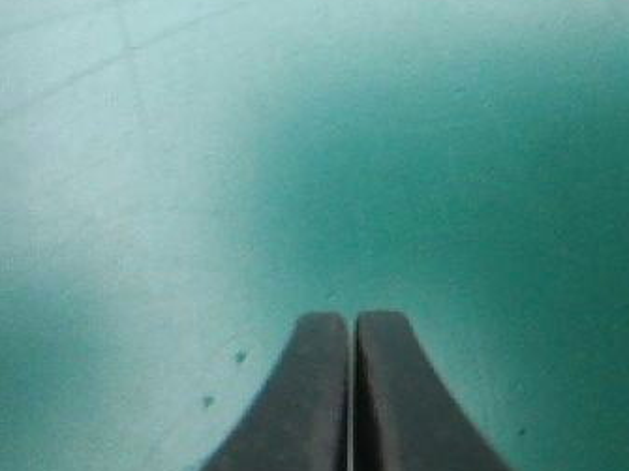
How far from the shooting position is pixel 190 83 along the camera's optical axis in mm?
258

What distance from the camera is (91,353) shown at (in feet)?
0.81

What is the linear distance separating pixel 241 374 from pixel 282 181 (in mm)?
55

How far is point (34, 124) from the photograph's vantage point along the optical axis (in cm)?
24.4

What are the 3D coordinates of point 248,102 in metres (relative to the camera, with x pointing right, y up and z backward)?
(-0.019, 0.038, -0.264)

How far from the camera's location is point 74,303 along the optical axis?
0.25m

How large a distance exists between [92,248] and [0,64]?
0.05 m

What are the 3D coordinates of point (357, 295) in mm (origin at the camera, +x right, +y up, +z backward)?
(13, -17, -274)

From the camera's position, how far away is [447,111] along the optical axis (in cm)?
28.5

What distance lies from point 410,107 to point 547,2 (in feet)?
0.20

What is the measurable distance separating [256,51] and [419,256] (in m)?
0.08

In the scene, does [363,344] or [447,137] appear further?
[447,137]

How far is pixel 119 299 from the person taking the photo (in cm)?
25.0

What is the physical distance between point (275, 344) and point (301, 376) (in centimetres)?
16.6

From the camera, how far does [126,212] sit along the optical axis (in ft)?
0.83

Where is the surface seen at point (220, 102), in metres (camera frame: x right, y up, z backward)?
(-0.027, 0.038, -0.261)

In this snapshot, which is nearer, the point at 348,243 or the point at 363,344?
the point at 363,344

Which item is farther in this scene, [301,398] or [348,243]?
[348,243]

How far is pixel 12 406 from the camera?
24.0cm

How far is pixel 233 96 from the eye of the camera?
0.26 meters
